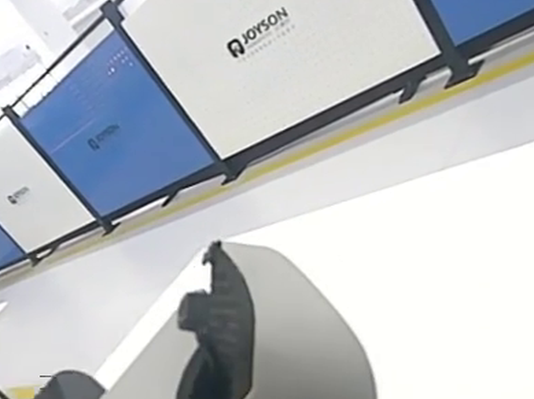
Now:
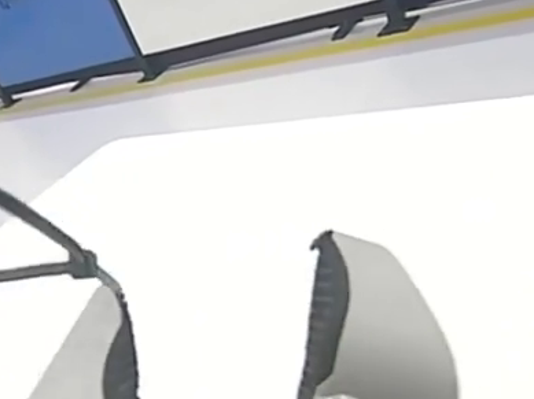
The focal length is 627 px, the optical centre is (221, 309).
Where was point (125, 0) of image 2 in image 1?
[197, 116]
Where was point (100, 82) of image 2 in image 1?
[188, 193]
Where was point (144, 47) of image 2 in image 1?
[222, 152]
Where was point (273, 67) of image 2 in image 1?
[350, 143]
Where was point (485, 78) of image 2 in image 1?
out of view
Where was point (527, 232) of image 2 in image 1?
out of view
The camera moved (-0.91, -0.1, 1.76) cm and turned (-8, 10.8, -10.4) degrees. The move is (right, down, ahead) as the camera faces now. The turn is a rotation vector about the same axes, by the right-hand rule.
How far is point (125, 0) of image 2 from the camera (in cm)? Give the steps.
Same point in image 1: (197, 116)
Lens distortion: too large to triangulate
Estimated depth ≈ 272.1 cm
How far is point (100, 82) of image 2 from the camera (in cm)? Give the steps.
Same point in image 1: (188, 193)
Lens distortion: small
Corrected for the turn = (188, 193) rotated by (8, -10.8, 10.4) degrees = (95, 80)
Parallax in x = 95 - 100 = -5 px, too small to triangulate
Estimated depth ≈ 303.8 cm
